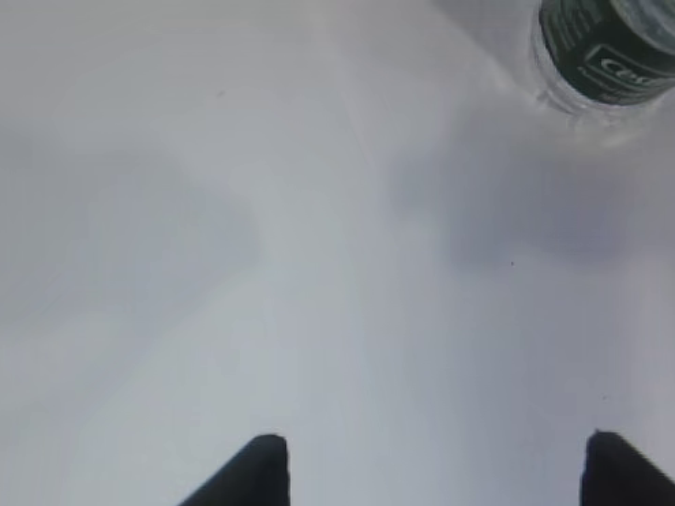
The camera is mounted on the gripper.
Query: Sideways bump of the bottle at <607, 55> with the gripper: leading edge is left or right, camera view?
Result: Right.
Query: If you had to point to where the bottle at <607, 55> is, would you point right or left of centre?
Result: Right.
